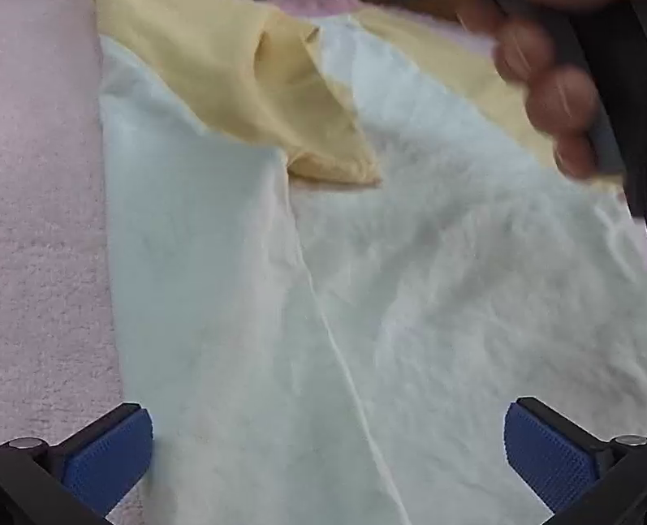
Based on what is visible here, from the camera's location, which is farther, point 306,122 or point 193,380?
point 306,122

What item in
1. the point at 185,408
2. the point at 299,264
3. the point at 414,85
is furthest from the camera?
the point at 414,85

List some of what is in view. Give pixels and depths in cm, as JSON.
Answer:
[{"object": "cream shirt", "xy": [388, 298], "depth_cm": 24.8}]

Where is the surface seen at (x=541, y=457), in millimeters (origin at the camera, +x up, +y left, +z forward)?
(-42, -47, 122)

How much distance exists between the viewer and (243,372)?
203mm

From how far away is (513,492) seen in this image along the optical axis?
0.669ft

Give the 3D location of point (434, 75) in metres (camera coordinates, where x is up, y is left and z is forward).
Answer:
(0.123, -0.073, 0.388)

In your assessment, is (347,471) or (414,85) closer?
(347,471)

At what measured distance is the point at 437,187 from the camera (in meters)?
0.309

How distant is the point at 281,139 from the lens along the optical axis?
0.279 meters

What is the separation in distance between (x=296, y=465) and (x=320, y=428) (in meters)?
0.017

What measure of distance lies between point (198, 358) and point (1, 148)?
0.429 feet

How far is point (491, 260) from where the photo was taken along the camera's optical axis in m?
0.285

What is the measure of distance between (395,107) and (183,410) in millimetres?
226

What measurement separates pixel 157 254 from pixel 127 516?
100mm

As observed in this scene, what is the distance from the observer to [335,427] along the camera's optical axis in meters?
0.200

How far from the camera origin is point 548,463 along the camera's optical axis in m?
0.119

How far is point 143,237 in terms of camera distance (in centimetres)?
22.6
